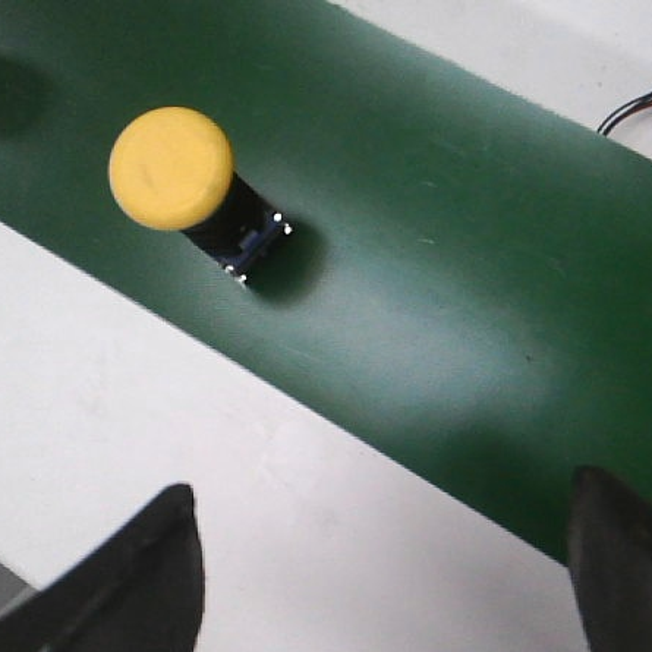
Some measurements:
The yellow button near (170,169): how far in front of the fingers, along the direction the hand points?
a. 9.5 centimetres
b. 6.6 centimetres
a.

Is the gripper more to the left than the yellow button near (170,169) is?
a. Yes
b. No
b.

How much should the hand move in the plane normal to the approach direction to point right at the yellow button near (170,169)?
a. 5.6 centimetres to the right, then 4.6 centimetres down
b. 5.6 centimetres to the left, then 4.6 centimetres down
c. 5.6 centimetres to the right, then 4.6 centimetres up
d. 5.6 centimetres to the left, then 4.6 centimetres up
d.

